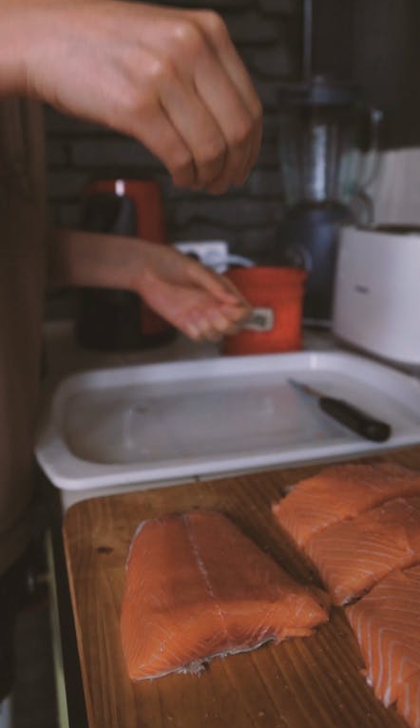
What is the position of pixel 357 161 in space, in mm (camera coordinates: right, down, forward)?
(392, -538, 1648)

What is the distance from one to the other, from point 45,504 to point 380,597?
53 centimetres

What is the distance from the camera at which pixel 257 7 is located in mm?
1661

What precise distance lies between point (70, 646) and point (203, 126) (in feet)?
1.54

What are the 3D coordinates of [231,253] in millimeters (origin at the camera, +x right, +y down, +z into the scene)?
(62, -322, 1815)

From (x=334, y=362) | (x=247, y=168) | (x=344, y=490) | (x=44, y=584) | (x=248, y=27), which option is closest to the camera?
(x=247, y=168)

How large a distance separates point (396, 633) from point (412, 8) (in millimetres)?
1393

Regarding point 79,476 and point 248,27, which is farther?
point 248,27

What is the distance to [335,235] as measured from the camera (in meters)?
1.43

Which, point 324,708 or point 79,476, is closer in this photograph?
point 324,708

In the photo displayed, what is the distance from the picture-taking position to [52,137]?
1.61 m

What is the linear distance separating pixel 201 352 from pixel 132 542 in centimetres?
77

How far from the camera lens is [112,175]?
132cm

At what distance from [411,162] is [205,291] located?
684 mm

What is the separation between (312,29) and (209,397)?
3.81ft

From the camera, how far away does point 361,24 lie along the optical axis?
1639 millimetres

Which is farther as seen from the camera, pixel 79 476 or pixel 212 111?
pixel 79 476

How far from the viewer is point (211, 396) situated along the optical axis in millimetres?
1155

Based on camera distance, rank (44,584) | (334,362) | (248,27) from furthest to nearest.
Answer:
(248,27), (334,362), (44,584)

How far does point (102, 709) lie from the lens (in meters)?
0.48

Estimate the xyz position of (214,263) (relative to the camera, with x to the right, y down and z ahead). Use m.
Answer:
(0.01, -0.25, 1.56)

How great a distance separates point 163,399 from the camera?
3.74ft

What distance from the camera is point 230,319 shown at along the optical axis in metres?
1.00
